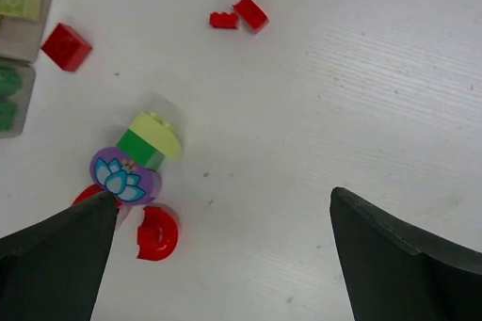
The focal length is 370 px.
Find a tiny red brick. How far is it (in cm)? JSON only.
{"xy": [67, 48], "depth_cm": 34.3}
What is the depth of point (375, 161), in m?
0.327
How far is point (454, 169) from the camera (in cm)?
31.6
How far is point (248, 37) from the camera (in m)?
0.334
